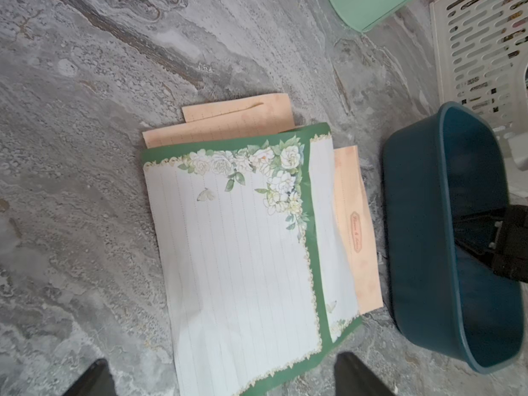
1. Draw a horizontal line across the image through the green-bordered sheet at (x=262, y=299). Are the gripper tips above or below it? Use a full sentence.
In the image, the gripper tips are below the green-bordered sheet at (x=262, y=299).
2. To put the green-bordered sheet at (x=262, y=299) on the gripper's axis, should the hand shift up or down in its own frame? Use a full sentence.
In the end effector's frame, the vertical direction toward the green-bordered sheet at (x=262, y=299) is down.
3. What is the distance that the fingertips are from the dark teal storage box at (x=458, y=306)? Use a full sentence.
Distance from the claw tips to the dark teal storage box at (x=458, y=306) is estimated at 9.9in.
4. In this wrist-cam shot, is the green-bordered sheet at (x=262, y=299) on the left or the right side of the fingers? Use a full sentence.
From the hand's current position, the green-bordered sheet at (x=262, y=299) is to the right.
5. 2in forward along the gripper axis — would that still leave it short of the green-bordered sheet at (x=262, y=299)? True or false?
true
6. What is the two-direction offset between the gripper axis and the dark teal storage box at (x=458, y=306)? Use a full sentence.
To center the dark teal storage box at (x=458, y=306) on the tool axis, the gripper moves 7.8in to the right and 3.8in down.
